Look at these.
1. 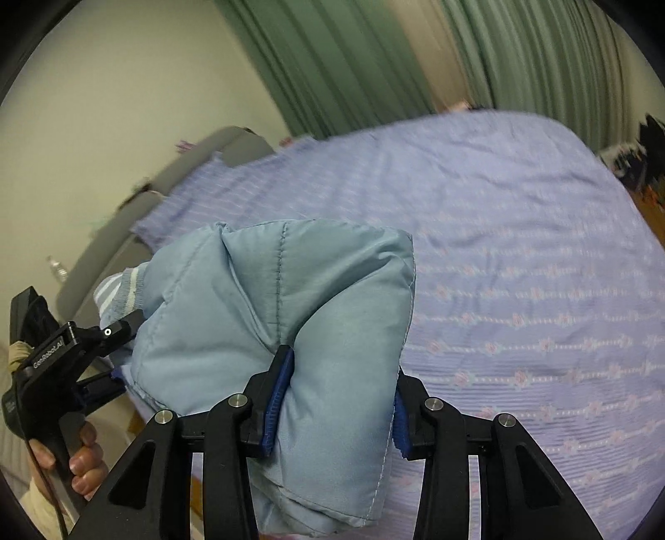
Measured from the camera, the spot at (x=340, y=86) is 171.6 centimeters away.
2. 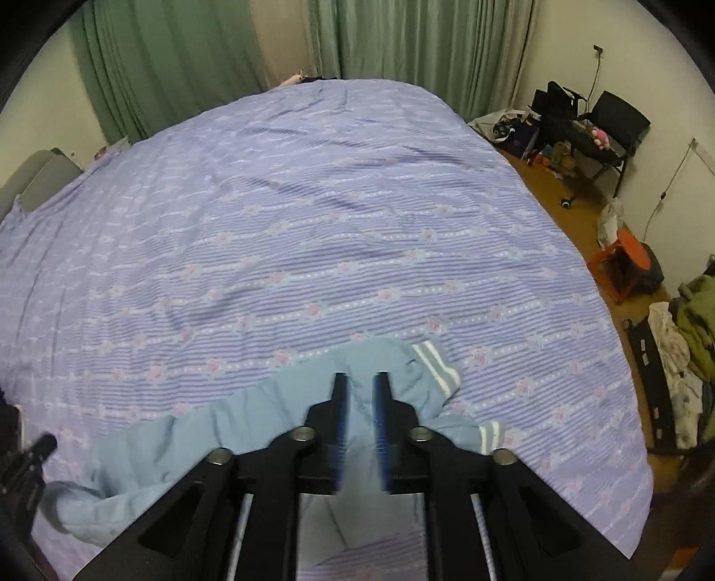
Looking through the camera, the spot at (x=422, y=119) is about 62.0 centimeters away.
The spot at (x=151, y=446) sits 17.0 centimeters from the camera.
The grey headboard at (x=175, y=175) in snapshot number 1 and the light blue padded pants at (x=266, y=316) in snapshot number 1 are 158.3 centimeters apart.
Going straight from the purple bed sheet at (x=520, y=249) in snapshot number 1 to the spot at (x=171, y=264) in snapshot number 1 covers 51.4 centimeters.
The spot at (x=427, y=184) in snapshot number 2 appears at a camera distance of 43.9 centimeters.
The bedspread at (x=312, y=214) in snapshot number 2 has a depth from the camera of 38.7 centimeters.
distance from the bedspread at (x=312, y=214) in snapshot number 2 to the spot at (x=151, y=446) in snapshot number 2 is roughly 36.0 centimeters
